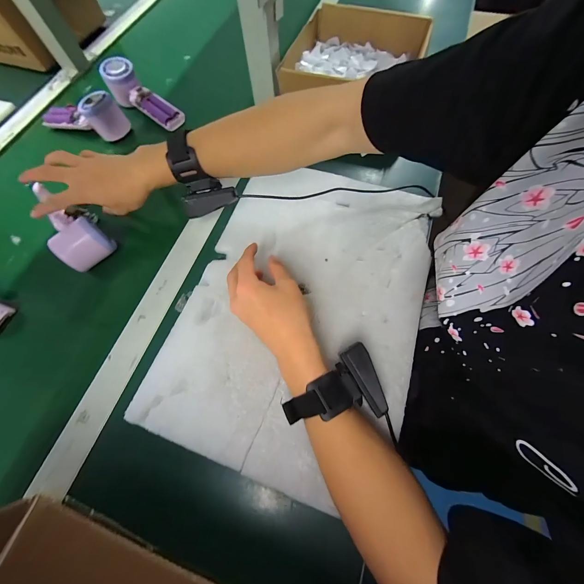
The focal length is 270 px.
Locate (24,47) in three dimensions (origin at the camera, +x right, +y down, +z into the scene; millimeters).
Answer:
(-517, -473, 517)

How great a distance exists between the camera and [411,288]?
0.331 meters

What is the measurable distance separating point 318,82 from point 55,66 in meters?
0.568

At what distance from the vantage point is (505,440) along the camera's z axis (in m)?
0.211

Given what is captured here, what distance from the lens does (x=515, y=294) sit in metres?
0.210

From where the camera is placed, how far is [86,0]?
0.581 m

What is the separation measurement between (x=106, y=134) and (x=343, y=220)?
0.438 metres

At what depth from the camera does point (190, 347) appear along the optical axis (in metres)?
0.316

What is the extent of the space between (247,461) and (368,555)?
12.6 centimetres

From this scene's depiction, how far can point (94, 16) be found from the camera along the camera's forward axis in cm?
60.2

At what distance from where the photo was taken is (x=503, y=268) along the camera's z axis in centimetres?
22.0

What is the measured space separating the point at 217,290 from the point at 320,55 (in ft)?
1.579

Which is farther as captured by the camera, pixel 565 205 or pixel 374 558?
pixel 374 558

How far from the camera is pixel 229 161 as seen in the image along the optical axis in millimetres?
309

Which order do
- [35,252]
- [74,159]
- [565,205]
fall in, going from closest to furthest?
1. [565,205]
2. [74,159]
3. [35,252]

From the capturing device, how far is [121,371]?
0.321 meters

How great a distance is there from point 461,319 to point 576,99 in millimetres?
170

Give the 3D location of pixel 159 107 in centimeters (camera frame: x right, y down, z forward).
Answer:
(-23.6, -32.8, 47.5)

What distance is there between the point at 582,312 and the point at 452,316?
112 millimetres

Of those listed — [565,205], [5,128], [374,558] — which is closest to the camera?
[565,205]

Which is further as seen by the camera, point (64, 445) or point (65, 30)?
point (65, 30)

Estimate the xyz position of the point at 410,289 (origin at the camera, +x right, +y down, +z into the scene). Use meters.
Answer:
(0.146, -0.003, 0.331)

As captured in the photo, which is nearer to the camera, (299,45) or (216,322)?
(216,322)
